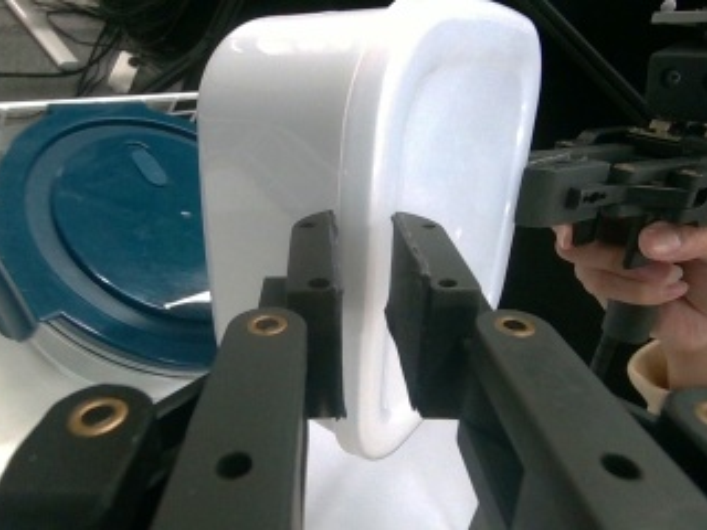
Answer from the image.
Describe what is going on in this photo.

A black two-jawed gripper is positioned around the edge of a white, rounded container that is tilted up on its side. A round container with a dark blue lid is on the left. On the right, a person's hand is holding another black device, and there are cables in the background.

Seen from the camera, which is farther off, the dark blue lid at x=100, y=232 or point x=208, y=126?

the dark blue lid at x=100, y=232

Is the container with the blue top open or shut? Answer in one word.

Shut

Check whether point x=363, y=191 lies at a greater depth than point x=292, y=294.

yes

The tub at x=361, y=144 — depth?

11.4cm

